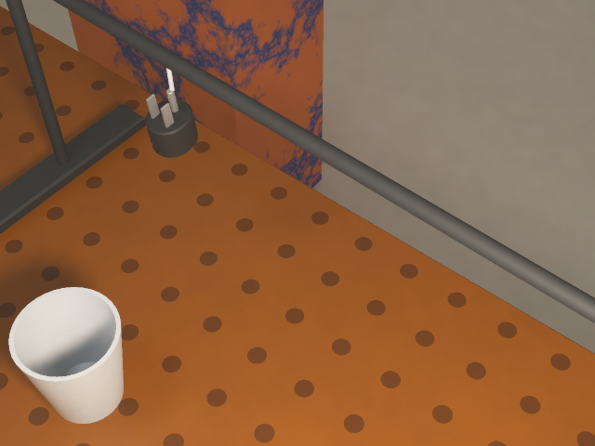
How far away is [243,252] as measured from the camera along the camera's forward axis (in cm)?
70.6

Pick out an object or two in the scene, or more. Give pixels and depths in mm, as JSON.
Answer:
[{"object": "charger", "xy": [170, 125], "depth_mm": 564}]

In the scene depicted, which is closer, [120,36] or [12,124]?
[120,36]

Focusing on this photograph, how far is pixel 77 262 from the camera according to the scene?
0.702 metres

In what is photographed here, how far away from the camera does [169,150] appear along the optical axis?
57.4 centimetres

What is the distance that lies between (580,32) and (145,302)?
1934 mm

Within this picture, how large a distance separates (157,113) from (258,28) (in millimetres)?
975

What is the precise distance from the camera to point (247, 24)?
1.477m

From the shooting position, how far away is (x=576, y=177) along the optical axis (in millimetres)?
2003

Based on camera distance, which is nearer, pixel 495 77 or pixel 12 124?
pixel 12 124

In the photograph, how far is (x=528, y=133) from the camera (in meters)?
2.094

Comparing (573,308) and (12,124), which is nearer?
(573,308)

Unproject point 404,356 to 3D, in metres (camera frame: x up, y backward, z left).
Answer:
(-0.095, -0.644, -0.077)

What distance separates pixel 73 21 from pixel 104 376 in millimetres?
1313

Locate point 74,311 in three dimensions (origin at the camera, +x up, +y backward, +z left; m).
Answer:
(-0.060, -0.604, 0.149)

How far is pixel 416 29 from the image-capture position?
234.2 centimetres

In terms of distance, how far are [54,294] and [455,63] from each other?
180.9 cm

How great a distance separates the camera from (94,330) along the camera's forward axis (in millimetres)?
615
